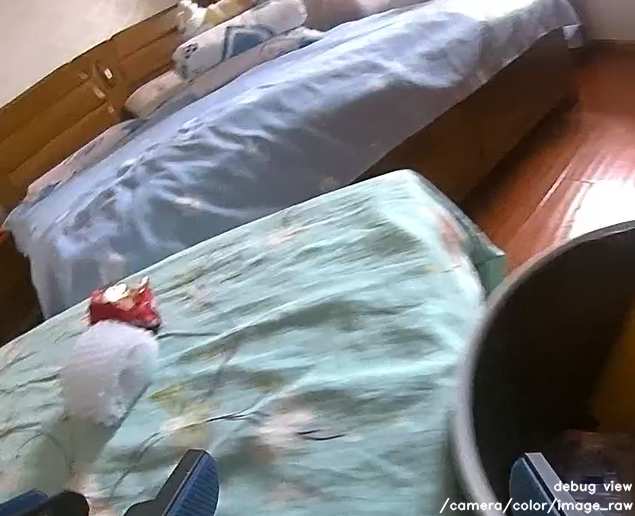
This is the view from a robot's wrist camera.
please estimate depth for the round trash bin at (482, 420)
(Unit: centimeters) The round trash bin at (482, 420) appears at a camera distance of 16.0 centimetres.
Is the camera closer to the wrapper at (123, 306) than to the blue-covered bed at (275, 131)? Yes.
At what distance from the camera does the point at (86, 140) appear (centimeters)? The scene depth at the point at (86, 140) is 235.1 centimetres.
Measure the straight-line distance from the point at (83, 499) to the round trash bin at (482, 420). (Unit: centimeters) In the real scene, the point at (83, 499) and the round trash bin at (482, 420) are separated by 18.2 centimetres, point to point.
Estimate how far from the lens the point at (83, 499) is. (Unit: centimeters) From the viewpoint of this photo, the point at (83, 499) is 17.8 centimetres away.
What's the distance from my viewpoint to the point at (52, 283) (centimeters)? The picture puts the point at (52, 283) at a depth of 67.2 centimetres.
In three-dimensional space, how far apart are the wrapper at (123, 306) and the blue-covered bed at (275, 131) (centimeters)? The wrapper at (123, 306) and the blue-covered bed at (275, 131) sit about 49.9 centimetres from each other.
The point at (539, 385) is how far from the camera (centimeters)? The distance from the camera to the point at (539, 385) is 20.2 centimetres.
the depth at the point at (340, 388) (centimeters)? The point at (340, 388) has a depth from the camera of 23.6 centimetres.
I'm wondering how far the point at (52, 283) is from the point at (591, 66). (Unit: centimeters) The estimated distance from the point at (52, 283) to the point at (591, 66) is 231.4 centimetres.
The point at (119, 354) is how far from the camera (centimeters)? Relative to the camera, the point at (119, 354) sits at a depth of 30.4 centimetres.
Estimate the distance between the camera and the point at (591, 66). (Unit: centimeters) Judging by eye, the point at (591, 66) is 185.9 centimetres from the camera.
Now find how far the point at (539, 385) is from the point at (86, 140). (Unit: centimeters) The 3D distance between the point at (86, 140) and the point at (539, 385) comes to 267.1 centimetres.
